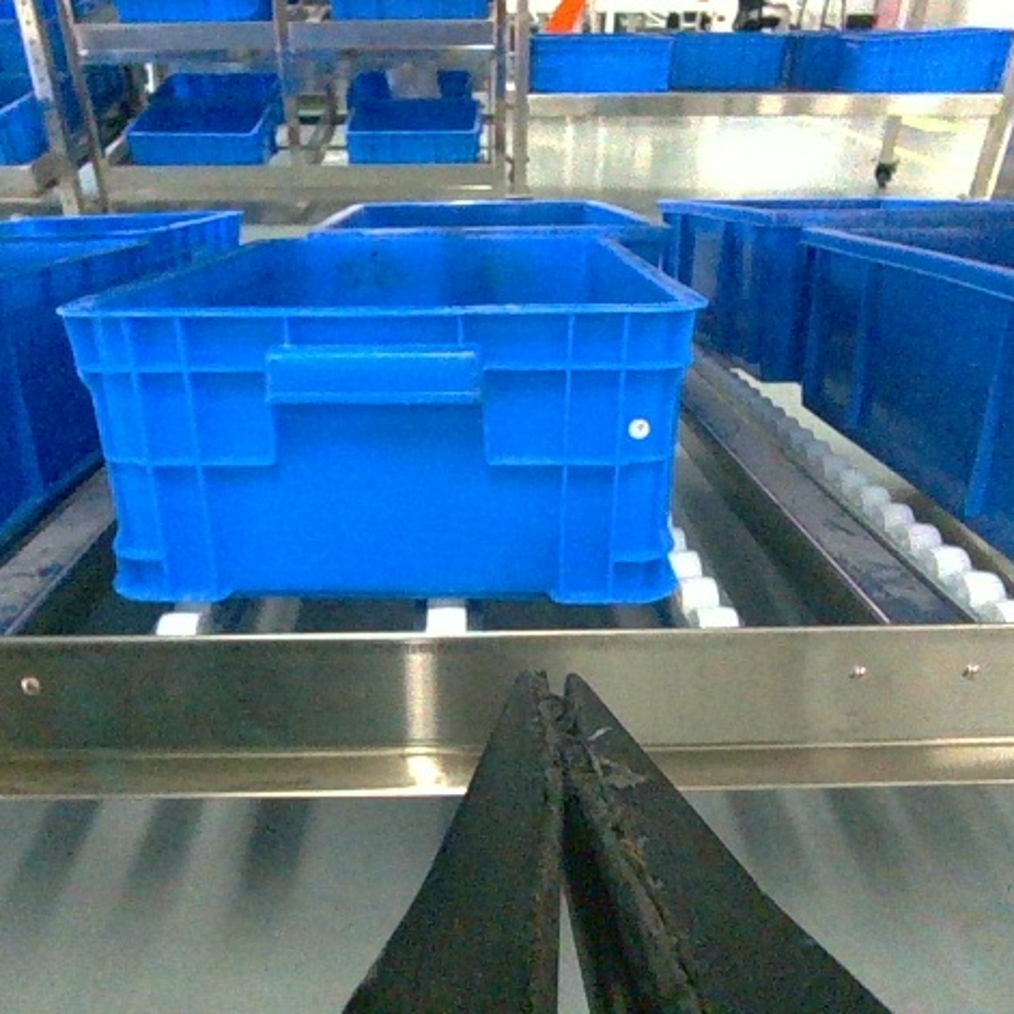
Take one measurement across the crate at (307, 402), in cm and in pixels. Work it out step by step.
True span: about 29.1 cm
Edge pixels: (93, 401), (678, 404)
Span in pixels = sqrt((678 - 93)^2 + (404 - 401)^2) = 585 px
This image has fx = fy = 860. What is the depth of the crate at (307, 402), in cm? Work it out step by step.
Distance = focal length * true span / span in pixels = 860 * 29.1 / 585 = 42.8 cm
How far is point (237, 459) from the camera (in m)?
0.432
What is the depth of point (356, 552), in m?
0.456
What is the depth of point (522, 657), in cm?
40.8
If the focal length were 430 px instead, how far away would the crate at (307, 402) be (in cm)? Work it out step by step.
Distance = focal length * true span / span in pixels = 430 * 29.1 / 585 = 21.4 cm
